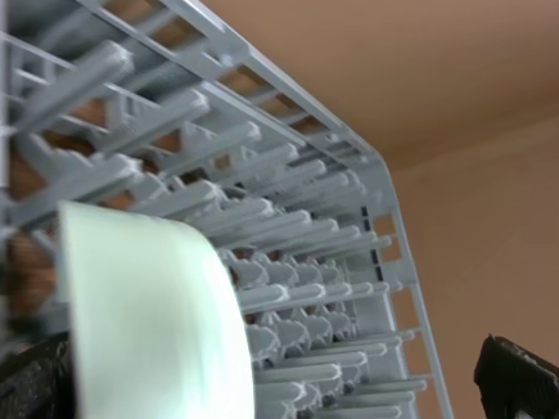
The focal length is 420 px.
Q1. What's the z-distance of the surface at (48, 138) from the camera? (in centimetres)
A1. 21.4cm.

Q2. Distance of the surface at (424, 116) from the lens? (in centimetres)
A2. 50.8cm.

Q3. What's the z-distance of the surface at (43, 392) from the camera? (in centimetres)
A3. 8.0cm.

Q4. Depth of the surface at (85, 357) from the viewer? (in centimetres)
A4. 8.6cm.

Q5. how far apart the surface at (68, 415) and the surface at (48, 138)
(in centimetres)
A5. 16.7cm.

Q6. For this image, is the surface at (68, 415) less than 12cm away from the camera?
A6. Yep.

